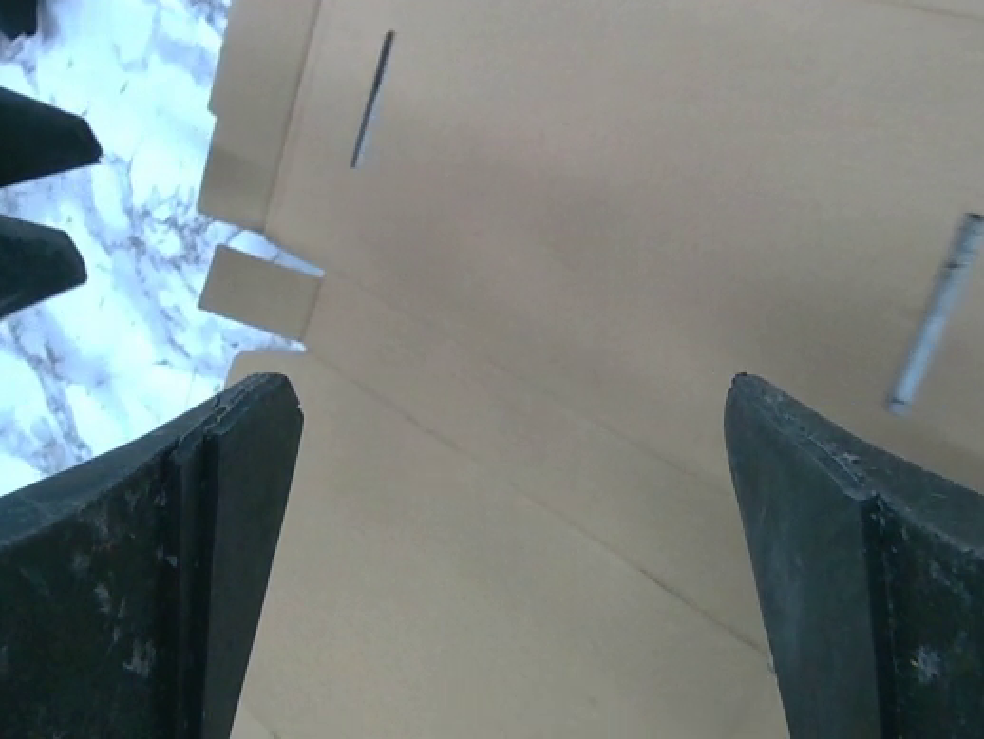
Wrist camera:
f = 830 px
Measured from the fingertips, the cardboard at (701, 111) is 11 centimeters away.
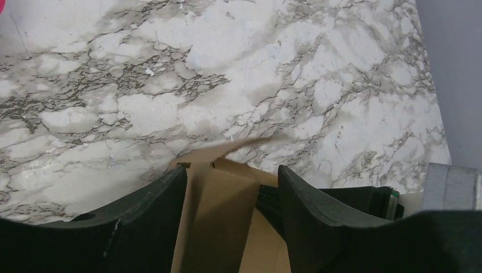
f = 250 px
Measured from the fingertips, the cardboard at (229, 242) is 6 centimeters away.
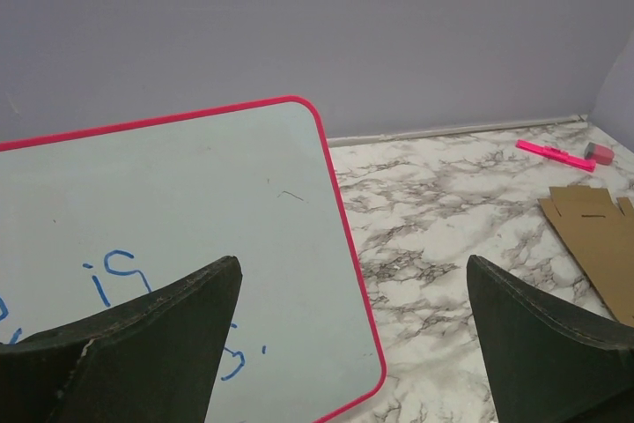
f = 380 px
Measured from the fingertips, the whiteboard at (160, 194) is 22 centimeters away.
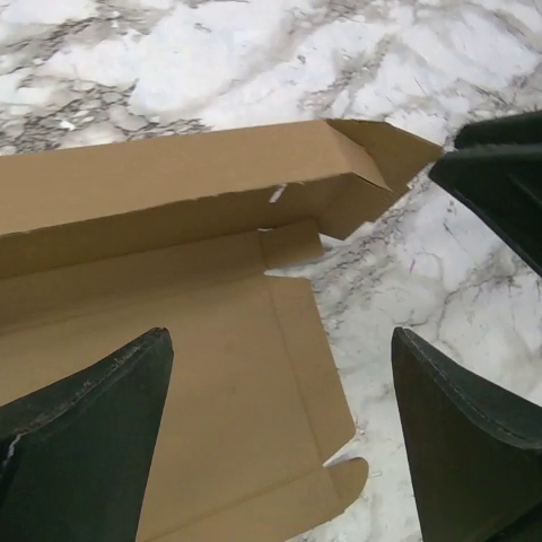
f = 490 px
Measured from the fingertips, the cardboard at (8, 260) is 17 centimeters away.
